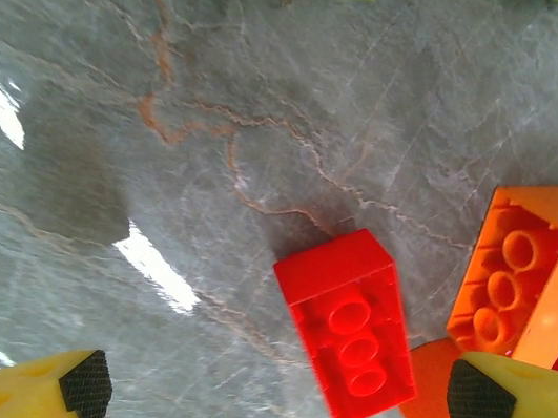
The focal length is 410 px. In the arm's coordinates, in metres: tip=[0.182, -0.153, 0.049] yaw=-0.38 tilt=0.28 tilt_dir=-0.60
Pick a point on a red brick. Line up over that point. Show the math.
Red brick: at (350, 321)
Where the gripper would land: (243, 266)
Gap right in the image ≈ 0.027 m
Gap up in the image ≈ -0.011 m
Image right, in the arm's axes = (cos(yaw), sin(yaw)) = (cos(-0.38), sin(-0.38)) = (0.929, -0.371)
Image up, in the arm's axes = (-sin(yaw), cos(yaw)) = (0.371, 0.929)
Move = gap right · image right + gap up · image up = 0.027 · (0.929, -0.371) + (-0.011) · (0.371, 0.929) = (0.021, -0.020) m
New position = tip + move = (0.182, -0.153) + (0.021, -0.020) = (0.203, -0.173) m
Length of the move = √(0.021² + (-0.020)²) = 0.029 m
Already lined up (within 0.02 m)? 0.029 ≥ 0.02, so no
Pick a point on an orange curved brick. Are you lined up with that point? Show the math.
Orange curved brick: at (525, 275)
Where the gripper would land: (243, 266)
Gap right in the image ≈ 0.086 m
Gap up in the image ≈ -0.005 m
Image right, in the arm's axes = (cos(yaw), sin(yaw)) = (cos(-0.38), sin(-0.38)) = (0.929, -0.371)
Image up, in the arm's axes = (-sin(yaw), cos(yaw)) = (0.371, 0.929)
Move = gap right · image right + gap up · image up = 0.086 · (0.929, -0.371) + (-0.005) · (0.371, 0.929) = (0.078, -0.037) m
New position = tip + move = (0.182, -0.153) + (0.078, -0.037) = (0.260, -0.190) m
Length of the move = √(0.078² + (-0.037)²) = 0.086 m
Lined up (within 0.02 m)? 0.086 ≥ 0.02, so no
